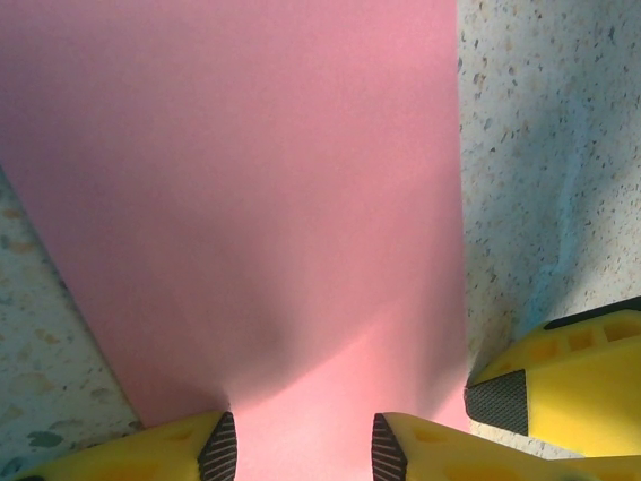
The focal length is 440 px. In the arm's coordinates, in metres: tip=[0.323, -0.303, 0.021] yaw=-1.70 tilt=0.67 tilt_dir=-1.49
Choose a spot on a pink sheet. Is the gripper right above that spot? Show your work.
Pink sheet: pixel (232, 170)
Going straight down, the gripper lands at: (275, 409)
Error right in the image: about -0.008 m
Error up in the image: about 0.054 m
Image right, in the arm's axes = (cos(yaw), sin(yaw)) = (cos(-1.70), sin(-1.70)) = (-0.129, -0.992)
Image up, in the arm's axes = (-sin(yaw), cos(yaw)) = (0.992, -0.129)
Move = error right * image right + error up * image up = -0.008 * (-0.129, -0.992) + 0.054 * (0.992, -0.129) = (0.055, 0.001) m
Target = tip + move = (0.323, -0.303) + (0.055, 0.001) = (0.378, -0.302) m
Length of the move = sqrt(0.055^2 + 0.001^2) = 0.055 m
Lined up (within 0.02 m)? 0.055 >= 0.02, so no
